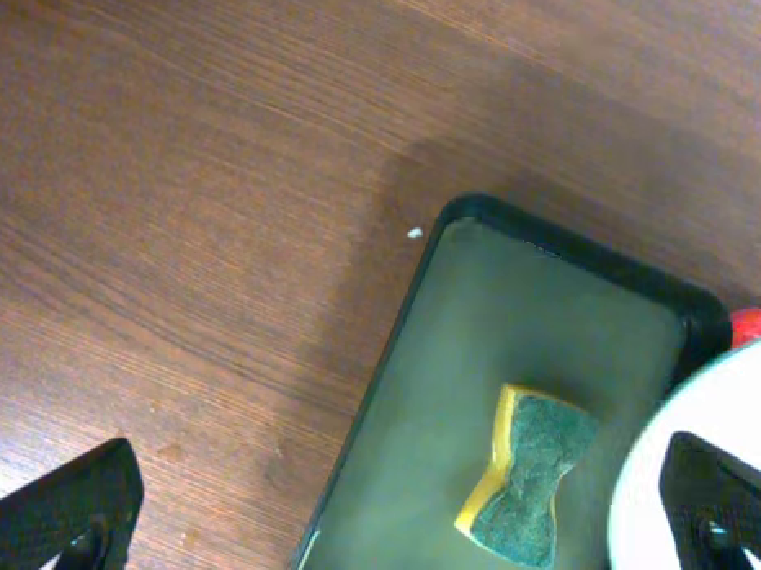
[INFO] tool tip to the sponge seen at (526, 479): 0.101 m
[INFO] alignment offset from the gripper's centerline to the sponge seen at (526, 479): right by 0.042 m, down by 0.069 m
